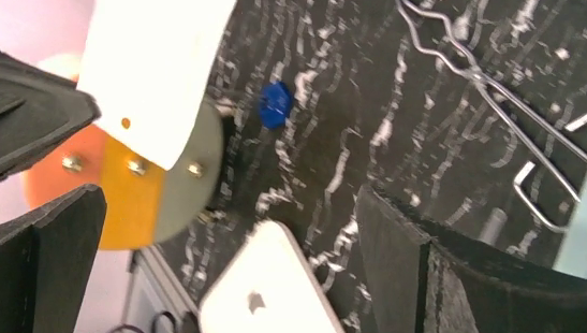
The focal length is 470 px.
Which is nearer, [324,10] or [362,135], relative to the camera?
[362,135]

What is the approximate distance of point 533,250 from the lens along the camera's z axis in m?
0.332

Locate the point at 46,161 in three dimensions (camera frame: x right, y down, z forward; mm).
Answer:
(-266, -5, 478)

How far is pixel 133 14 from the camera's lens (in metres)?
0.184

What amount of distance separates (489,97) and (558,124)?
4.8 centimetres

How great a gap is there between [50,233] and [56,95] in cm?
11.8

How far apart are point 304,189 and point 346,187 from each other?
62 mm

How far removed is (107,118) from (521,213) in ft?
0.925

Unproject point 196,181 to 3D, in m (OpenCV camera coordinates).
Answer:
(-0.126, 0.018, 0.596)

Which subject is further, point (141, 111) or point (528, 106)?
point (528, 106)

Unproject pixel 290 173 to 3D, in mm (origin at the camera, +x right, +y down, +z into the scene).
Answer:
(-5, 7, 530)

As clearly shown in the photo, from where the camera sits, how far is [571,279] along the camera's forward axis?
0.250 ft

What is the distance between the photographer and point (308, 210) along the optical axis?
50.5 centimetres

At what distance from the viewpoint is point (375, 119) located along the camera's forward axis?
440 mm

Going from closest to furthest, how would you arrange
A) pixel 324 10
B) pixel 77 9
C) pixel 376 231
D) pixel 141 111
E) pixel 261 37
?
pixel 376 231 → pixel 141 111 → pixel 324 10 → pixel 261 37 → pixel 77 9

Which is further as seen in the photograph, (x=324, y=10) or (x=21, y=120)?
(x=324, y=10)

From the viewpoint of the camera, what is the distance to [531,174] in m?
0.334

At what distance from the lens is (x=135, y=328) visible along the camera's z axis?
2.795 ft

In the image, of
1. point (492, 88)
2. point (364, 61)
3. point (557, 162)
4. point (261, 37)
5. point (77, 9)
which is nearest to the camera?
point (557, 162)

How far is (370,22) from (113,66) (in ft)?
1.014

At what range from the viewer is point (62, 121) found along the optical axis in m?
0.203

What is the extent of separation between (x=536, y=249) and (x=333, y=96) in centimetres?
23.3

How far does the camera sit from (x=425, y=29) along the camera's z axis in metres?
0.402
